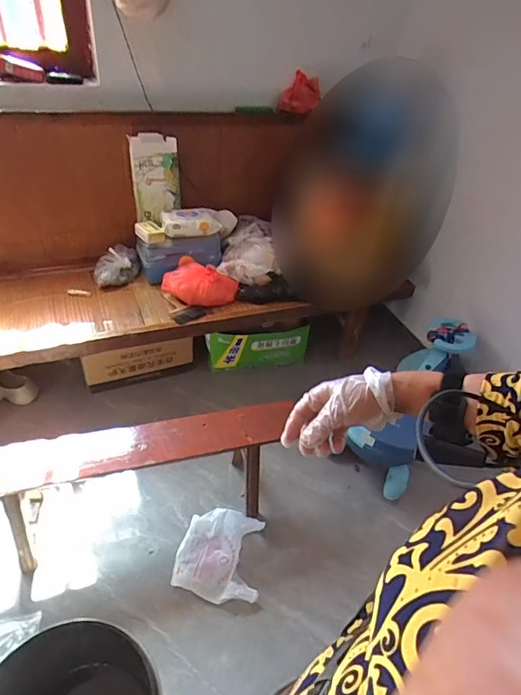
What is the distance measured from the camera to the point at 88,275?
67.42 inches

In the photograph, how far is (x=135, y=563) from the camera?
49.95 inches

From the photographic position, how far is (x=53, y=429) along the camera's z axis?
5.453 ft

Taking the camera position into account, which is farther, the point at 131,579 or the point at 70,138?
the point at 70,138

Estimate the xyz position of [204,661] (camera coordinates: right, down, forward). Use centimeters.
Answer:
(-14.0, 78.8, 110.3)

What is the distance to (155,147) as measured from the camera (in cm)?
160.2

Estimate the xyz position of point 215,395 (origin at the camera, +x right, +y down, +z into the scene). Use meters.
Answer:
(-0.195, 0.208, 1.900)

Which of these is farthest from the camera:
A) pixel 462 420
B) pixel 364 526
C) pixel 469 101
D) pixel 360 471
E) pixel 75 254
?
pixel 75 254

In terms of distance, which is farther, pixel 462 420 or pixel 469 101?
pixel 469 101

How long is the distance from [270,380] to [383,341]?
574 millimetres

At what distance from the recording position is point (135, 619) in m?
1.16

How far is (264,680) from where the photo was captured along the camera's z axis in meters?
1.07

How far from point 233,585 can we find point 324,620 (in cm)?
25.8

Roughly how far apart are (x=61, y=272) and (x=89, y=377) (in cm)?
42.1

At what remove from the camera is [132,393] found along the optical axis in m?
1.78

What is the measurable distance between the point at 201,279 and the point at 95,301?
404 millimetres

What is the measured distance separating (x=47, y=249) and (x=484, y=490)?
1826 millimetres

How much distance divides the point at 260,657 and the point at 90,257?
150.6 centimetres

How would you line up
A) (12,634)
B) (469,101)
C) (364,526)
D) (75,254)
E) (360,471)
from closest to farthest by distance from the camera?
1. (469,101)
2. (12,634)
3. (364,526)
4. (360,471)
5. (75,254)

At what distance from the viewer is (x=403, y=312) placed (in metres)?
2.07

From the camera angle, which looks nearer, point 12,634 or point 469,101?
point 469,101

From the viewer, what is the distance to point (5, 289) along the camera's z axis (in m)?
1.63

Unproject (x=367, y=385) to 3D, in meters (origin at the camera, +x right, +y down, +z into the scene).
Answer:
(0.118, 0.042, 0.482)
